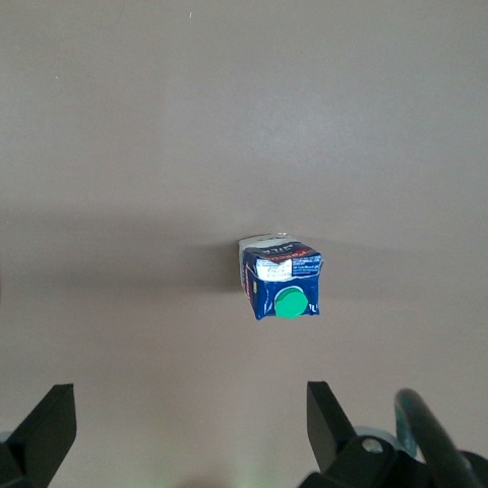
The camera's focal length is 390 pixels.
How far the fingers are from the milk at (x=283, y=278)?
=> 0.238m
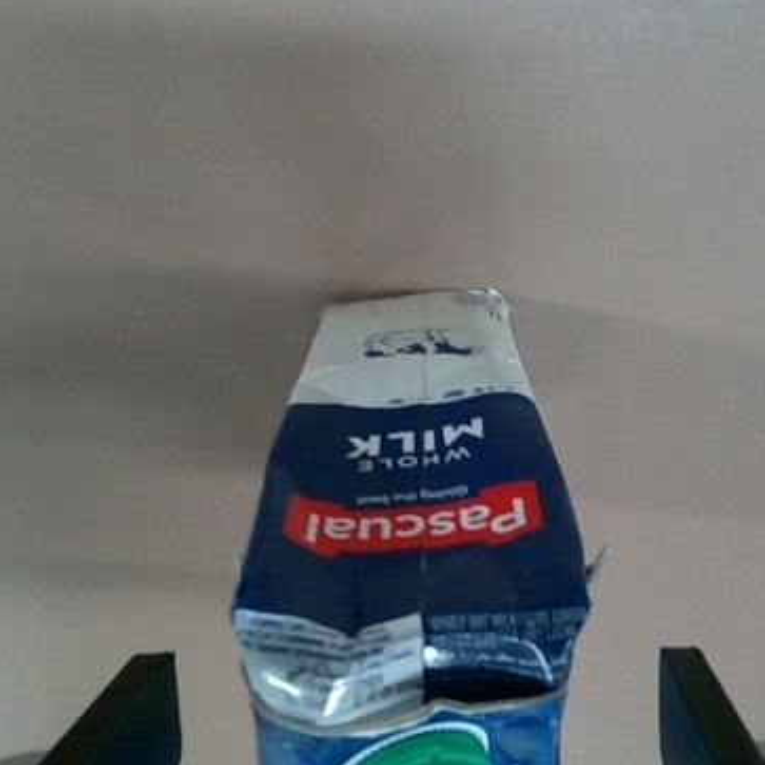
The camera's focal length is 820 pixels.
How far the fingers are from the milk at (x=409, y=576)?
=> 0.020m
